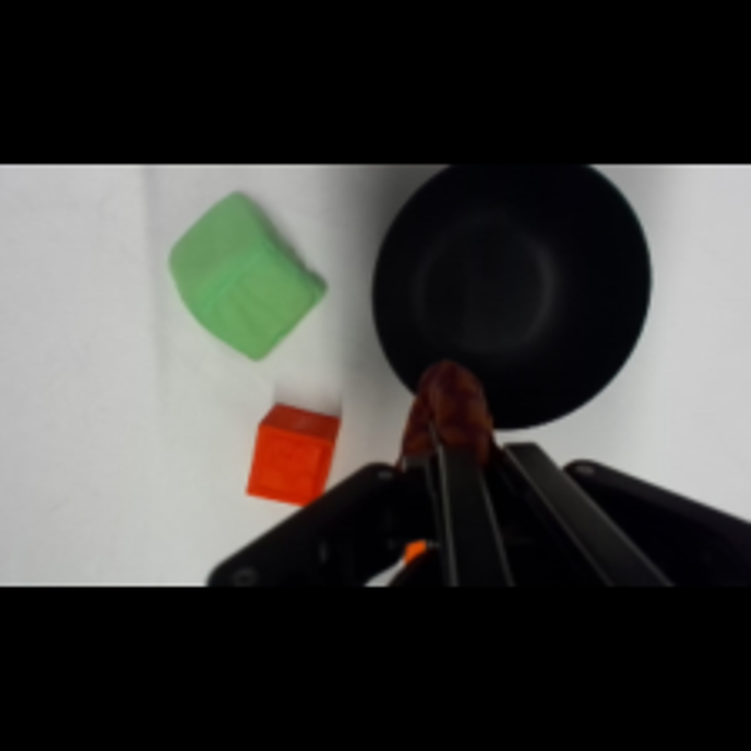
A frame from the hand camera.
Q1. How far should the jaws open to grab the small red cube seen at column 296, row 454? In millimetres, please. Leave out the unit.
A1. 53

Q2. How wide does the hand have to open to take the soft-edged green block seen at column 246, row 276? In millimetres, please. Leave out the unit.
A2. 105

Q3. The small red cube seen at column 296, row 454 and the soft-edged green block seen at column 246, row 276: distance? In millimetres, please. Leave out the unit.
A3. 130

